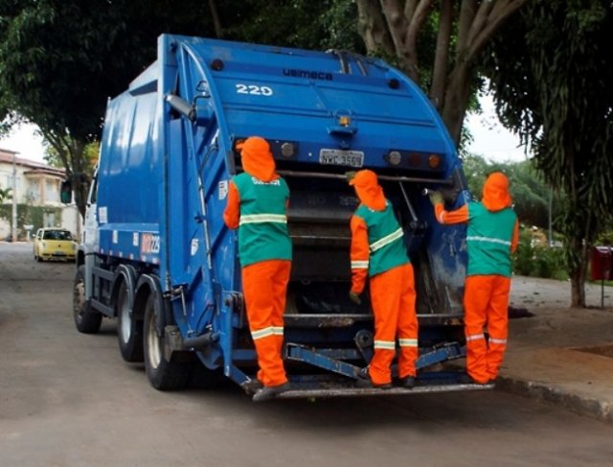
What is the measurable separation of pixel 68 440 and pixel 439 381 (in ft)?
8.92

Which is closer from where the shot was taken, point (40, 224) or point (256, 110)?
point (256, 110)

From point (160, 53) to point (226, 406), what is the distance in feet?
10.0

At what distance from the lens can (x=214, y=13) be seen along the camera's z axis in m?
15.0

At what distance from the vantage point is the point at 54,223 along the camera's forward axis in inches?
2621

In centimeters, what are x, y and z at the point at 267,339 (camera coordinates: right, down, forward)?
(-26, 72, 579)

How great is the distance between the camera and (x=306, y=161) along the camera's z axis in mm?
6566

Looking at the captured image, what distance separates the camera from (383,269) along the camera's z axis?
6.23 metres

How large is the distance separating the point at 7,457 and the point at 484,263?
11.9 ft

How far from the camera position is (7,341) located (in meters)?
10.3

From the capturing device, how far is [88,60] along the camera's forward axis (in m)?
15.5

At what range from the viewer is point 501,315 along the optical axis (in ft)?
21.5

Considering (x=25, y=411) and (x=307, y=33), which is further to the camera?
(x=307, y=33)

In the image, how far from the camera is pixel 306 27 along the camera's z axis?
1373cm

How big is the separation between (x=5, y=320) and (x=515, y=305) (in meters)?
8.03

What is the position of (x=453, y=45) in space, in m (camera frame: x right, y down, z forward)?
(2.30, -2.93, 13.28)

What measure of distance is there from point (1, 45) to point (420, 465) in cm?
1241

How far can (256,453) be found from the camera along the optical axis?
5574mm

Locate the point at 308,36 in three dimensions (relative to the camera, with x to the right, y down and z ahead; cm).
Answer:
(4, -315, 1365)

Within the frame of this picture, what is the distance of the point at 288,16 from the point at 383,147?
7882 mm

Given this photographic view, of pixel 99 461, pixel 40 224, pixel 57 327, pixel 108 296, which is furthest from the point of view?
pixel 40 224

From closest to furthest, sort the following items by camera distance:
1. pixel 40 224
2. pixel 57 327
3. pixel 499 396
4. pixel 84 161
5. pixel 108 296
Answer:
pixel 499 396, pixel 108 296, pixel 57 327, pixel 84 161, pixel 40 224

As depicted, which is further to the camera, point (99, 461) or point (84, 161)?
point (84, 161)
